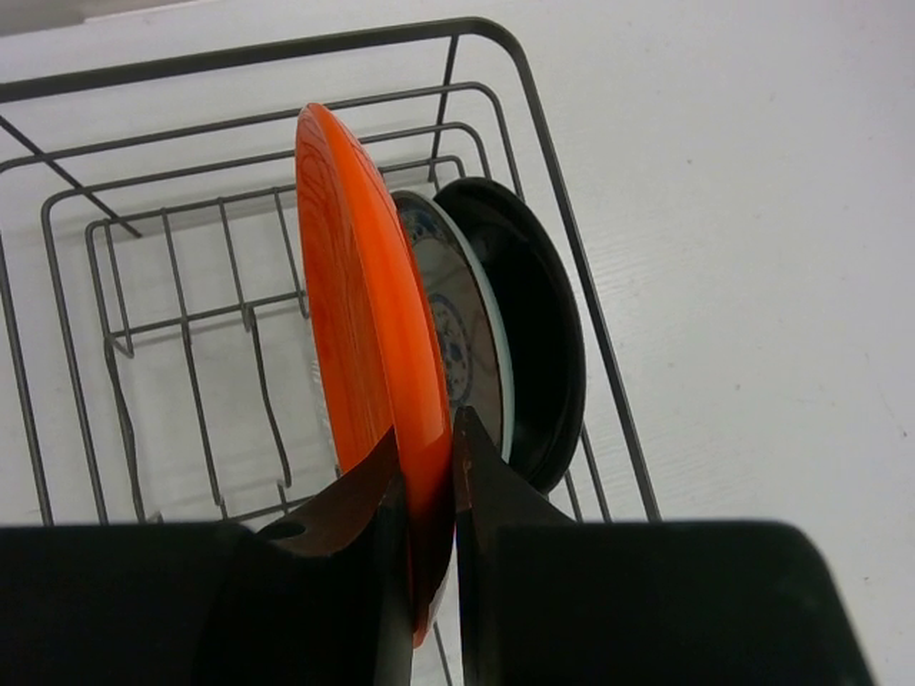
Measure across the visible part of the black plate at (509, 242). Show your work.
Actual span ~ 12.1 cm
Opposite edges: (484, 178), (567, 469)
Apparent span = sqrt((567 - 484)**2 + (469 - 178)**2) = 303 px
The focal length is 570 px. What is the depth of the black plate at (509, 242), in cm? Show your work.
Distance from the camera = focal length * actual span / apparent span = 570 * 12.1 / 303 = 22.8 cm
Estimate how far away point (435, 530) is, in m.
0.072
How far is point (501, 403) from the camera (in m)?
0.201
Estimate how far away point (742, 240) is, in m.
0.378
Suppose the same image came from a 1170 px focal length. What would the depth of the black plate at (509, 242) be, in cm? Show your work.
Distance from the camera = focal length * actual span / apparent span = 1170 * 12.1 / 303 = 46.7 cm
